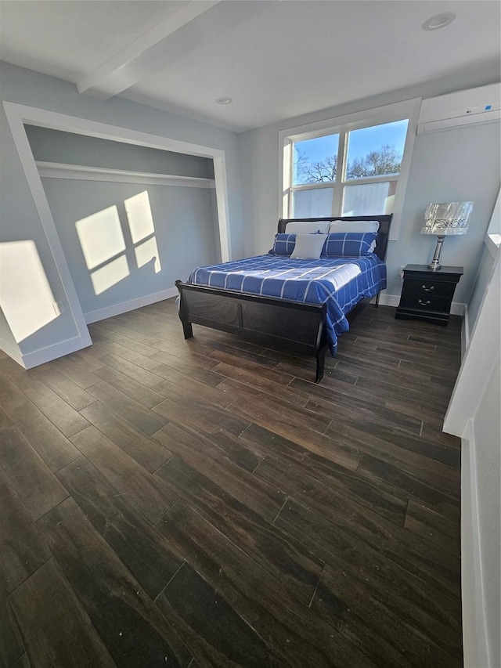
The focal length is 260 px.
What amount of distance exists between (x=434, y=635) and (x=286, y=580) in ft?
1.57

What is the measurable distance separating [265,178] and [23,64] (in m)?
2.97

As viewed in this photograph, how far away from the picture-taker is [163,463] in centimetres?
147

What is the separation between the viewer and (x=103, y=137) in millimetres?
2799

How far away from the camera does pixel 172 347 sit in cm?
281

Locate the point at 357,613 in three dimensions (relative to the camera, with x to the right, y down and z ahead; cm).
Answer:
(36, 95, 90)

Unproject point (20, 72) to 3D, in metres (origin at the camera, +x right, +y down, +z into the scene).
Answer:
(-1.89, -2.15, 2.18)

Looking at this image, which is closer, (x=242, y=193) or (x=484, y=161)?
(x=484, y=161)

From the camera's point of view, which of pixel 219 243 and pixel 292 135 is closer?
pixel 292 135

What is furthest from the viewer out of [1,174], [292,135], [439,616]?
[292,135]

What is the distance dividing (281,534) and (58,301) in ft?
9.34

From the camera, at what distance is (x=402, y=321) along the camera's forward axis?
3.16 metres

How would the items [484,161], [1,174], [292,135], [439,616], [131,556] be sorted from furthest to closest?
[292,135] → [484,161] → [1,174] → [131,556] → [439,616]

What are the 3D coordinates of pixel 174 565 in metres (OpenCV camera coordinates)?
(-0.30, 0.92, 1.05)

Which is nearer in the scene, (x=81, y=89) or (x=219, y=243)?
(x=81, y=89)

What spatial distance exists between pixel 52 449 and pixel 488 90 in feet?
15.4

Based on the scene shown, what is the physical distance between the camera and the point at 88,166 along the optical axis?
3.26m

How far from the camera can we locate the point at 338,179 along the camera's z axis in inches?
145

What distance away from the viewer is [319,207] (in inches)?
158

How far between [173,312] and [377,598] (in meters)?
3.58

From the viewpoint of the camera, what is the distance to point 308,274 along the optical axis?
96.2 inches

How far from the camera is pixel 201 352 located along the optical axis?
105 inches

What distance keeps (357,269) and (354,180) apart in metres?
1.68
